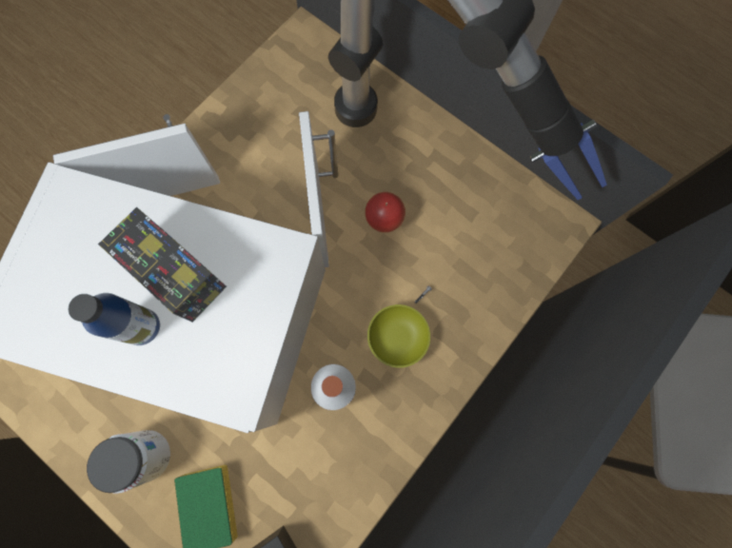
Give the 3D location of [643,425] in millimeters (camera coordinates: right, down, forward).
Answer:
(933, 510, 1697)

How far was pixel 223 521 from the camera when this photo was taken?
750 mm

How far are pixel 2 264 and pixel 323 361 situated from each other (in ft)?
1.588

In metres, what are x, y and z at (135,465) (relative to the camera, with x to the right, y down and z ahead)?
(-0.318, 0.265, 0.695)

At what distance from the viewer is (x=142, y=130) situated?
1.930 metres

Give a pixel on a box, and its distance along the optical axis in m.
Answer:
[162,265], 0.612 m

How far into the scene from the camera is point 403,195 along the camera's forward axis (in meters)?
0.923

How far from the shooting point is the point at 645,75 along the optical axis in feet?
6.639

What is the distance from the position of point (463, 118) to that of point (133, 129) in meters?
1.482

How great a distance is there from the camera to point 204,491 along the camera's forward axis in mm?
759

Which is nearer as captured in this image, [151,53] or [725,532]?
[725,532]

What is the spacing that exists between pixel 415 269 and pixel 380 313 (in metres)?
0.108

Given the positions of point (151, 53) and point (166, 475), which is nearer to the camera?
point (166, 475)

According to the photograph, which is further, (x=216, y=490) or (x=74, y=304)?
(x=216, y=490)

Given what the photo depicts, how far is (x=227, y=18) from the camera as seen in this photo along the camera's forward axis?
2058 millimetres

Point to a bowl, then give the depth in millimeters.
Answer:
(398, 336), 857 millimeters

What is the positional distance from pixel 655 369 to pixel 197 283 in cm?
55.4

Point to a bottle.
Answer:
(114,318)

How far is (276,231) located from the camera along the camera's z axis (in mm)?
704

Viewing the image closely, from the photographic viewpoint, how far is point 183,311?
24.39 inches
